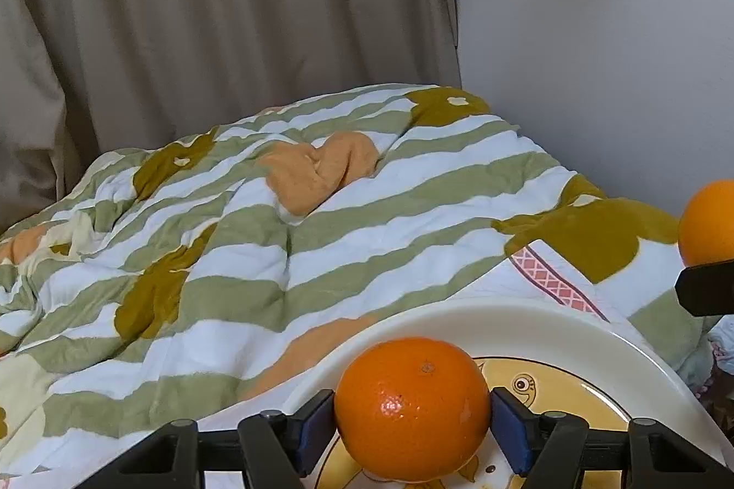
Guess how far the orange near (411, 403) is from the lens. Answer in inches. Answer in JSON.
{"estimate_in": 5.1}
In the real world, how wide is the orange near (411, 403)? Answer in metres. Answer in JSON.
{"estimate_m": 0.054}
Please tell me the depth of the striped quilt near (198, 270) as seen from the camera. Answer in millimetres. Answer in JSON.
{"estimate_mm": 489}
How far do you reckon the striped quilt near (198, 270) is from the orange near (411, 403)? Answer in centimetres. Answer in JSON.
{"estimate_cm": 46.5}
